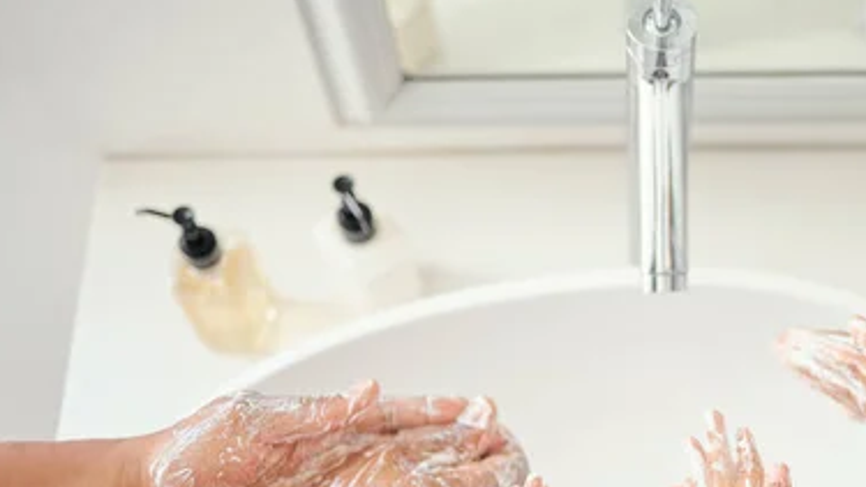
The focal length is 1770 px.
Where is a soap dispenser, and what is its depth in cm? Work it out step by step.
Location: (220, 289)
Endpoints: (162, 211), (262, 351)
Size in the image = sqrt((262 - 162)^2 + (351 - 211)^2) = 172 px
Actual size: about 11.7 cm
Depth = focal length * actual size / size in the image = 1770 * 11.7 / 172 = 120.4 cm
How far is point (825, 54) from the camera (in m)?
1.275
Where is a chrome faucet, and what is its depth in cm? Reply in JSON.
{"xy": [661, 130], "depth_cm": 96.4}
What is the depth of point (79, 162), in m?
1.313
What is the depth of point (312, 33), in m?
1.199
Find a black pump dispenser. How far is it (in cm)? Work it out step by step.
Location: (192, 238)
Endpoints: (142, 208), (220, 261)
Size in the image = sqrt((220 - 142)^2 + (261 - 208)^2) = 94 px
Actual size: about 6.2 cm
Depth = focal length * actual size / size in the image = 1770 * 6.2 / 94 = 116.7 cm
